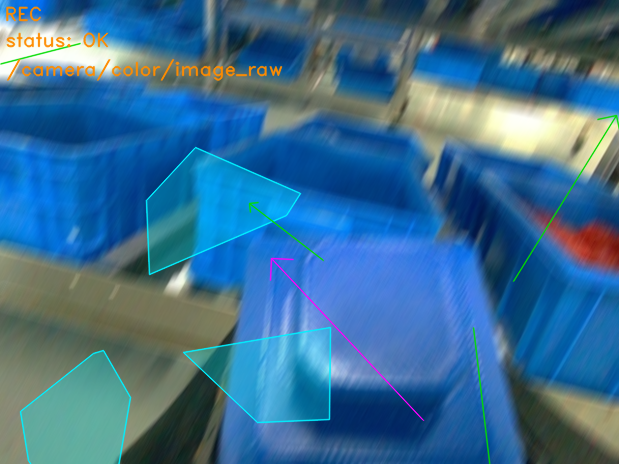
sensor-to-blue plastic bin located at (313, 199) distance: 18.3 inches
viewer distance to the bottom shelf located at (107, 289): 20.4 inches
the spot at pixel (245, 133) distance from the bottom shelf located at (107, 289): 29.8 inches
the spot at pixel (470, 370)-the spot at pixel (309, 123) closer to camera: The spot at pixel (470, 370)
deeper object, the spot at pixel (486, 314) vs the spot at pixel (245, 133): The spot at pixel (245, 133)
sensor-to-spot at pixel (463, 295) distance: 2.6 inches
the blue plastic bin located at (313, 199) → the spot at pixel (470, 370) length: 16.2 inches
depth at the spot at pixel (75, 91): 40.8 inches
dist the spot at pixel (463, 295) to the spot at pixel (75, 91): 49.1 inches
